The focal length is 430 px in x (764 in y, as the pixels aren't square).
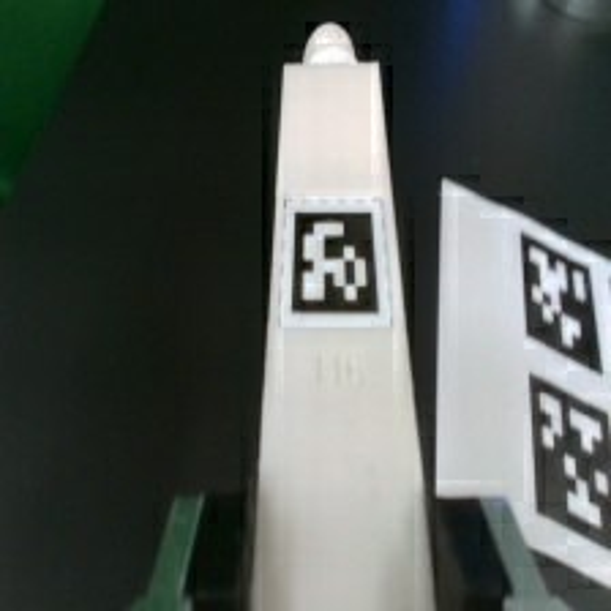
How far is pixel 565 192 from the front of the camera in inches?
12.07

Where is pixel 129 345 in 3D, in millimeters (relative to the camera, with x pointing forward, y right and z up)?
(216, -90, -12)

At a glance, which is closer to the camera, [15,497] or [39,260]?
[15,497]

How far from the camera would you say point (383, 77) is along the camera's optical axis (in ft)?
1.041

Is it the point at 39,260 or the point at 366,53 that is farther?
the point at 366,53

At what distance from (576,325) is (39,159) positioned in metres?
0.323

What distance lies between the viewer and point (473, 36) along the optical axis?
0.354 m

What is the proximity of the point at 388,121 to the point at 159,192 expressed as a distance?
155 mm

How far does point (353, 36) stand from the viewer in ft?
1.079

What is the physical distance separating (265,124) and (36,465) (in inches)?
6.61

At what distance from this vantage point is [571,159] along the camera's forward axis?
320 mm

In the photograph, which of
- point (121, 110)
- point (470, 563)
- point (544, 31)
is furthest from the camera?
point (544, 31)

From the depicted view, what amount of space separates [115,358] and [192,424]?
1.68 inches

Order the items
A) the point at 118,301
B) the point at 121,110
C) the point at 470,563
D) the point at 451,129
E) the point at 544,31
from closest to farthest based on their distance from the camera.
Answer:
the point at 470,563, the point at 118,301, the point at 121,110, the point at 451,129, the point at 544,31

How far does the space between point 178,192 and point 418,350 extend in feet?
0.485

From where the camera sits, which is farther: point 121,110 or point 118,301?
point 121,110

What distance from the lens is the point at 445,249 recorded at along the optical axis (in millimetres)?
270

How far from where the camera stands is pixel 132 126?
264mm

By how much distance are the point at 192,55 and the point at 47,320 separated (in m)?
0.137

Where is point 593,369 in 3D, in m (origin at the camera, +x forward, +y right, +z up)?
(0.257, 0.168, -0.023)

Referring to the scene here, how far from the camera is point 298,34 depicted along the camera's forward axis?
0.320m

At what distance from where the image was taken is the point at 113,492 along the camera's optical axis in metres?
0.191

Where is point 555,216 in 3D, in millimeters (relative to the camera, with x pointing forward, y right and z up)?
(296, 168, 32)
